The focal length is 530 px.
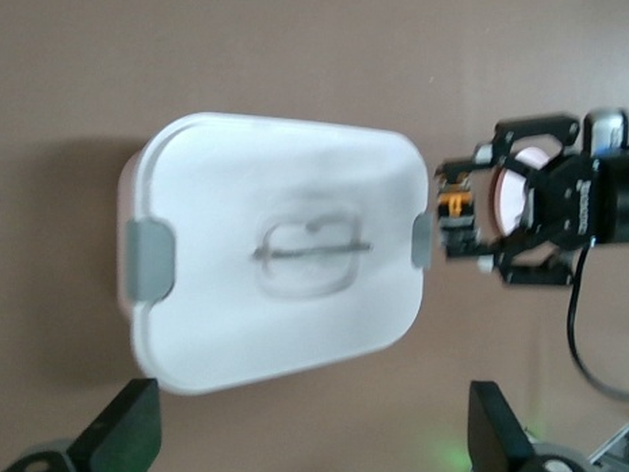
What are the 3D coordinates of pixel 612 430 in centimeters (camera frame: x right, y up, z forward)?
(76.3, -50.0, 131.5)

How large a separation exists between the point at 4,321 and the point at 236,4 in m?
0.405

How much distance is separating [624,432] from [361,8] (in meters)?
1.309

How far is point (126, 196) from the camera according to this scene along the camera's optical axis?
485mm

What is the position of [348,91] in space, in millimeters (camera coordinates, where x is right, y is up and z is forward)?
(46, 196, 699)

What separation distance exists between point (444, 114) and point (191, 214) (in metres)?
0.519

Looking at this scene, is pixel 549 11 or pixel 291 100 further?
pixel 549 11

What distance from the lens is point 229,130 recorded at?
0.441 meters

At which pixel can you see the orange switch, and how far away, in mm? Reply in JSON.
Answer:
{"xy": [453, 207], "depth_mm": 442}

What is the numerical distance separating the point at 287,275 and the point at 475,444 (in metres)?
0.360

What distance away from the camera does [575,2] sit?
39.16 inches

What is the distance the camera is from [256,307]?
480 millimetres

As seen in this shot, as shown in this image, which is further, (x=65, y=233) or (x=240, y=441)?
(x=240, y=441)

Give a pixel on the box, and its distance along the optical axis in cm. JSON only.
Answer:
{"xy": [276, 165], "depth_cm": 47.3}

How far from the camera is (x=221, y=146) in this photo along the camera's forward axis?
43.9 cm

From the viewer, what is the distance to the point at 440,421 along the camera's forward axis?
897mm

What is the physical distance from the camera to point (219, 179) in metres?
0.443

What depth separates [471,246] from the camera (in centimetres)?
44.4

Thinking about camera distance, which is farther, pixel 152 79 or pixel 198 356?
pixel 152 79
